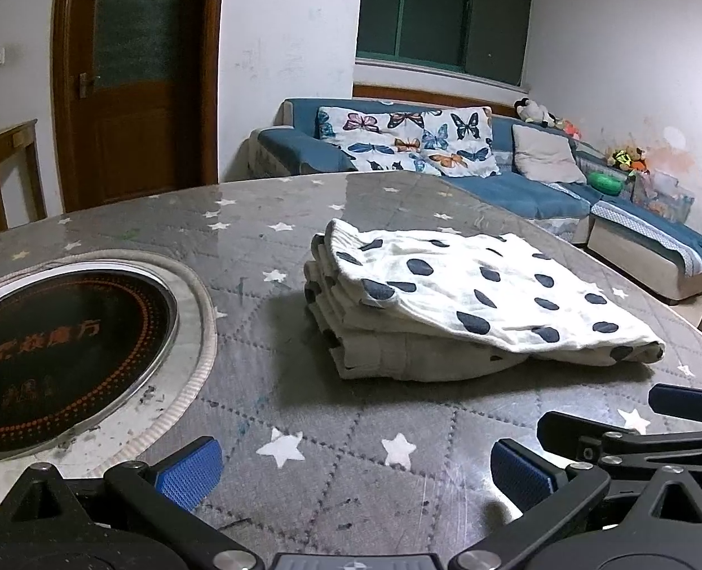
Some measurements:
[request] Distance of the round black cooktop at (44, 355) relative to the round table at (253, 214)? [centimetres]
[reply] 30.1 cm.
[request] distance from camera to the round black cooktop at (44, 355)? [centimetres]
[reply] 24.5 cm.
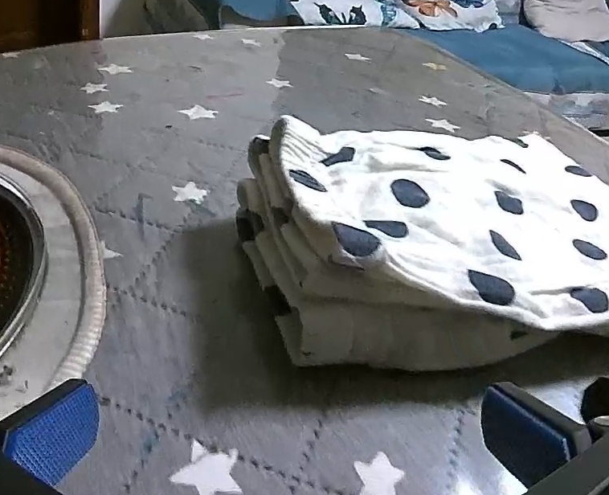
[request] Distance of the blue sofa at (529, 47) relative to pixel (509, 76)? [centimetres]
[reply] 40.9 cm.
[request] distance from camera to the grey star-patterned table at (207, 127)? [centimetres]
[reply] 41.6 cm.
